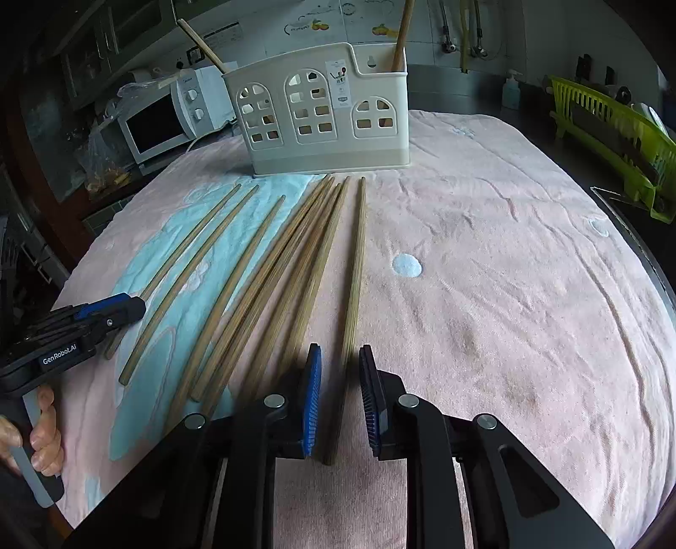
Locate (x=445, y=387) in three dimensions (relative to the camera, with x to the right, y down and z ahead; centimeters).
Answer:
(5.3, 4.9, 11.3)

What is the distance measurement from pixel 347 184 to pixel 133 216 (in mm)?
360

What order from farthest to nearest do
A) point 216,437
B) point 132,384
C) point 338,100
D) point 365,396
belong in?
point 338,100 > point 132,384 > point 365,396 > point 216,437

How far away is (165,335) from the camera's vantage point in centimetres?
16.1

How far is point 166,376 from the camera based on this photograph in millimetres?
139

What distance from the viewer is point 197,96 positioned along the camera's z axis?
56.2cm

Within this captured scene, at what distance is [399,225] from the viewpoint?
0.194 m

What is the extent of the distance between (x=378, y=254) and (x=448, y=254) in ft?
0.162

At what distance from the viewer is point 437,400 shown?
11.0 centimetres

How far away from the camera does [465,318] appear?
134 millimetres

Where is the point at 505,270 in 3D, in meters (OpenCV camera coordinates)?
(0.115, -0.012, 0.151)

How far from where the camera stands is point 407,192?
0.220m

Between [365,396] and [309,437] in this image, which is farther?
[365,396]

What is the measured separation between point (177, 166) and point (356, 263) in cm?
54.0

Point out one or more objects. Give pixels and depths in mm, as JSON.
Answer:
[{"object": "pink towel", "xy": [507, 274], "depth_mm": 149}, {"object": "cream utensil holder", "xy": [317, 114], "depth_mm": 223}]

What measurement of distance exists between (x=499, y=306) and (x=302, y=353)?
4.69 inches

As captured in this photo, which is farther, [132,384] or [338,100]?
[338,100]

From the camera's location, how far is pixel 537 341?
11.5 cm
